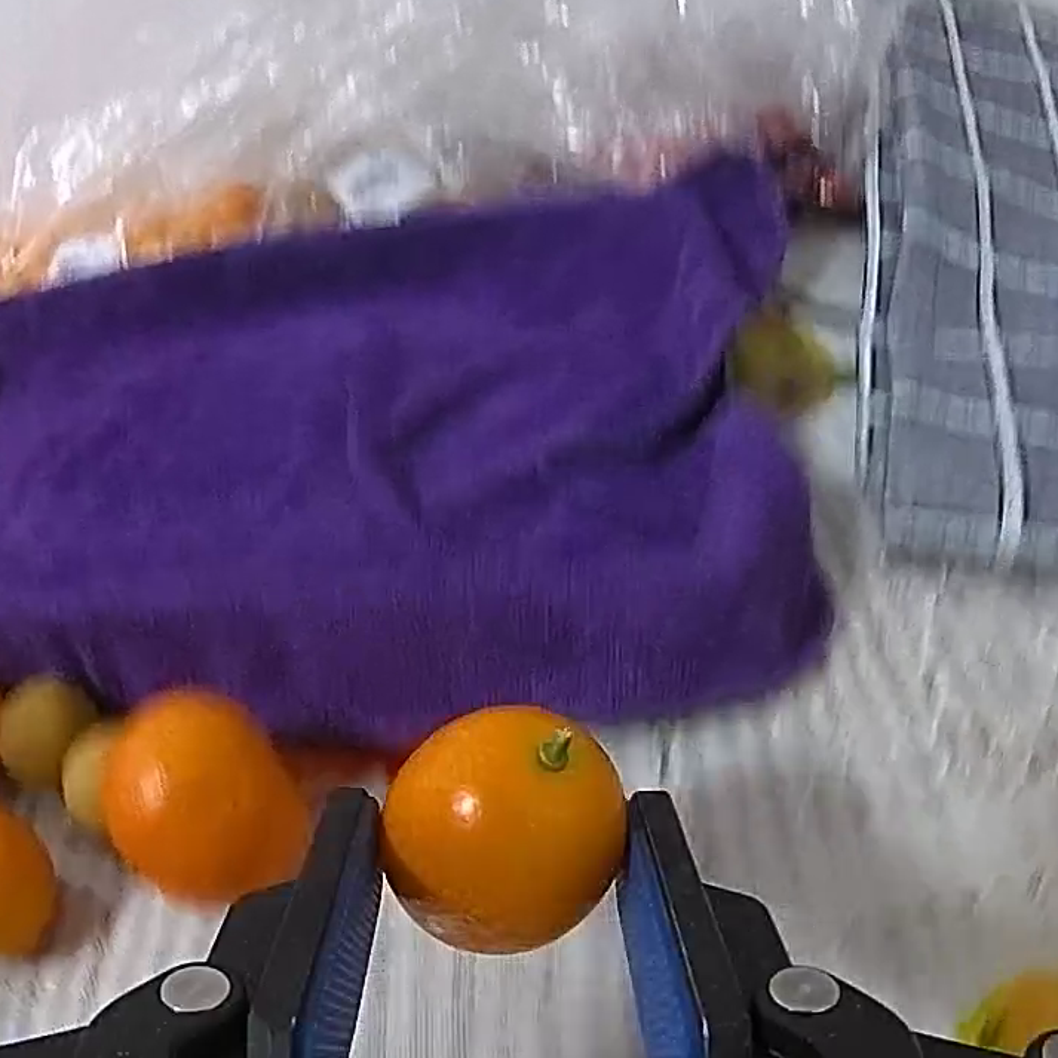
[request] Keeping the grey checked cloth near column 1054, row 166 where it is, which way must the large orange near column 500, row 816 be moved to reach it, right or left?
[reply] Right.
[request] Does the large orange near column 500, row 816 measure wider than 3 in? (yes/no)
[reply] No.
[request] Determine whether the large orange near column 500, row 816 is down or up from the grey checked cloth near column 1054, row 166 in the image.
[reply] Down.
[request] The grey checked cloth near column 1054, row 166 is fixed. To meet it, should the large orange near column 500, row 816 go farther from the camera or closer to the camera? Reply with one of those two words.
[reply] Farther.
